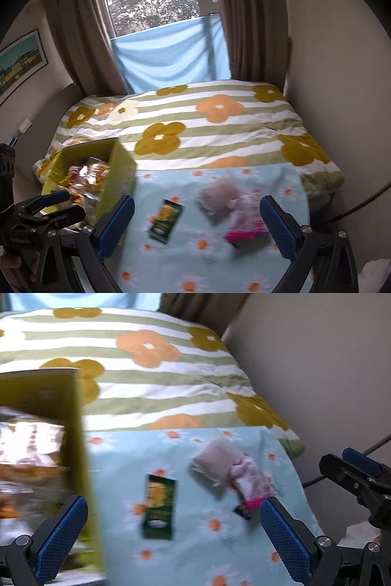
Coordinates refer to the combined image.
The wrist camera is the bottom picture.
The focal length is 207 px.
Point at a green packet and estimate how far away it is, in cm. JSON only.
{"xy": [160, 507], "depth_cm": 30.9}
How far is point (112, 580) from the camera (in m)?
0.22
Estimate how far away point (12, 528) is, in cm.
13.6
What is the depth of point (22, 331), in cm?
65.5
